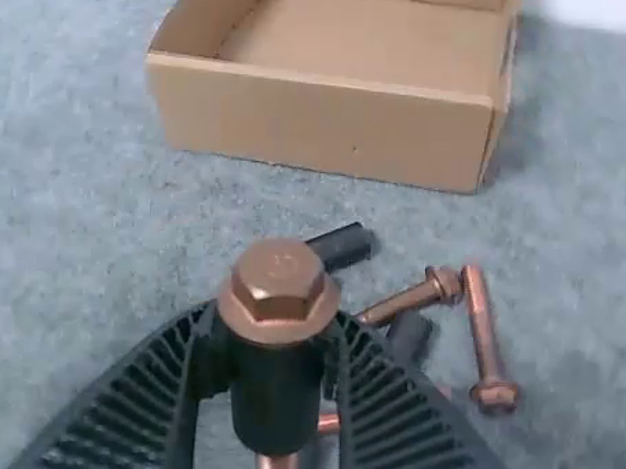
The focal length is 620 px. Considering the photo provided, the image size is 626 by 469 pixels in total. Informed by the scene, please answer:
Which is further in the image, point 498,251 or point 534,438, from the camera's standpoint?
point 498,251

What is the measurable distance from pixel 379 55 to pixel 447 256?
16.8cm

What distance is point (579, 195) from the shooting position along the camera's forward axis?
34.1cm

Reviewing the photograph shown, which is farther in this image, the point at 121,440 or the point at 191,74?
the point at 191,74

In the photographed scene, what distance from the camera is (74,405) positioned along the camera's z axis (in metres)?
0.09

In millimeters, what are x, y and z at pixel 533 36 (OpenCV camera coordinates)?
(154, -139, 430)

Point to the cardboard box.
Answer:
(325, 131)

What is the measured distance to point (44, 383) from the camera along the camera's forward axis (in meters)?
0.29

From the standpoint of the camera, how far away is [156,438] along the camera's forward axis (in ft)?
0.30

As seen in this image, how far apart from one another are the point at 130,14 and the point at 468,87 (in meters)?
0.26

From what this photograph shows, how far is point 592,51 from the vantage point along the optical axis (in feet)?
1.37

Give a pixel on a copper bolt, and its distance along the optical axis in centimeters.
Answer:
(279, 288), 11.4 centimeters

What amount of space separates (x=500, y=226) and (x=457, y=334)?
0.232 feet

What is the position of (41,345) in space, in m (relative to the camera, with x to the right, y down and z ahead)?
(-0.132, 0.054, 0.305)

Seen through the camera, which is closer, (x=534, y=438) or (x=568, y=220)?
(x=534, y=438)

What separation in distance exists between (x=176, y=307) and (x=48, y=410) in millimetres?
72

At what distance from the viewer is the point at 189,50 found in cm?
37.9

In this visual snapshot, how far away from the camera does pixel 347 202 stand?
0.35m

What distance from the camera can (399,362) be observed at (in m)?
0.11
